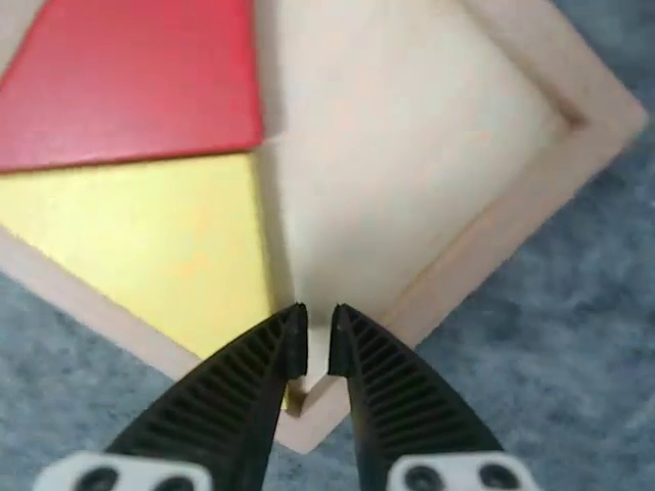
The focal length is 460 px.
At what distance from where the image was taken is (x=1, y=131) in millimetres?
99

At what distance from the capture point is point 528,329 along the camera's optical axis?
0.128 m

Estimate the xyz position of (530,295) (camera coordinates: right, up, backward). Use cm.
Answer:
(5.2, -1.3, -12.4)

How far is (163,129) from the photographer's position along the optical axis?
0.099m

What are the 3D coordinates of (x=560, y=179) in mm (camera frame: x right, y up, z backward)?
(52, 15, -108)

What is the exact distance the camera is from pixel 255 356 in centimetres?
10.1

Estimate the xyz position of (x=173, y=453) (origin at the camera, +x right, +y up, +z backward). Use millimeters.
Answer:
(-27, -34, -77)

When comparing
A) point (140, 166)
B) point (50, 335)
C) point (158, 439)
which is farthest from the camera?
point (50, 335)

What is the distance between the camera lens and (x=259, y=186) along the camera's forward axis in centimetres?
10.8

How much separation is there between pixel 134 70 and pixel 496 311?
0.105 m

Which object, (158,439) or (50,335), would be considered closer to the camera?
(158,439)

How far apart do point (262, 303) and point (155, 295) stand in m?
0.026

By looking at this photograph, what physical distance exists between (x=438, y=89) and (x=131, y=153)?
6.9cm

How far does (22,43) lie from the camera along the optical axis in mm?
94

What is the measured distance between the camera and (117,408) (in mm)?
134

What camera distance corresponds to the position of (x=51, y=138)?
0.099m

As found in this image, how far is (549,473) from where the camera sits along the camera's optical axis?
146 millimetres

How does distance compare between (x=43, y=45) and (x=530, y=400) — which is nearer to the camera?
(x=43, y=45)

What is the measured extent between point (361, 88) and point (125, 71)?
0.050 metres

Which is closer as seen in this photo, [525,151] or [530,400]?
[525,151]

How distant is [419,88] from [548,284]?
6.3 centimetres

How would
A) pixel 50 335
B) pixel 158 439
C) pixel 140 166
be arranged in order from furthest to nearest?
pixel 50 335 > pixel 140 166 > pixel 158 439

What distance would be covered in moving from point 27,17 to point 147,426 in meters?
0.085
